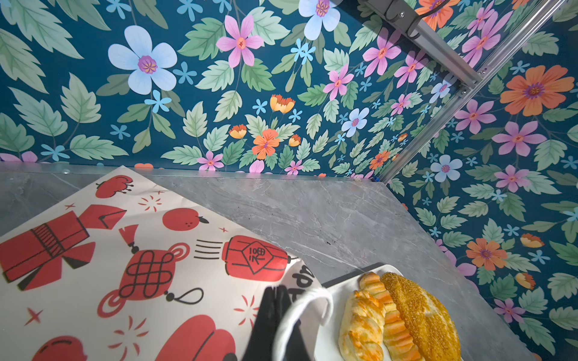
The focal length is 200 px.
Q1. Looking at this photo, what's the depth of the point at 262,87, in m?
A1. 0.403m.

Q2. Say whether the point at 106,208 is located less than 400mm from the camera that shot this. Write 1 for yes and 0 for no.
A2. 1

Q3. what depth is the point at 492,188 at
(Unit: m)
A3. 0.603m.

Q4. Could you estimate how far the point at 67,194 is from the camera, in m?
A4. 0.307m.

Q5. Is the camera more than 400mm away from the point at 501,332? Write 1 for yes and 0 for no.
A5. 1

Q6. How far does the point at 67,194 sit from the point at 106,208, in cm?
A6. 16.3cm.

